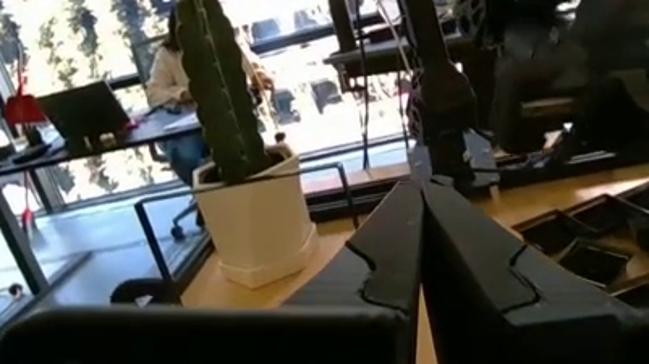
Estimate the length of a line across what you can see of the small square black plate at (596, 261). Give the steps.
Actual size ≈ 5.4 cm
Edges: (568, 250), (622, 272)
Size in pixels = sqrt((622 - 568)^2 + (272 - 250)^2) = 58 px
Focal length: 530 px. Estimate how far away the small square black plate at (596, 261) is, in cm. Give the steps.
Depth = focal length * actual size / size in pixels = 530 * 5.4 / 58 = 49.3 cm
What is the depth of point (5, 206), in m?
2.519
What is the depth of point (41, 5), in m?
3.235
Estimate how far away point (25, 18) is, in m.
3.254
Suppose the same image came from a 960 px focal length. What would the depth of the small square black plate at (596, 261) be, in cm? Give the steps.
Depth = focal length * actual size / size in pixels = 960 * 5.4 / 58 = 89.4 cm
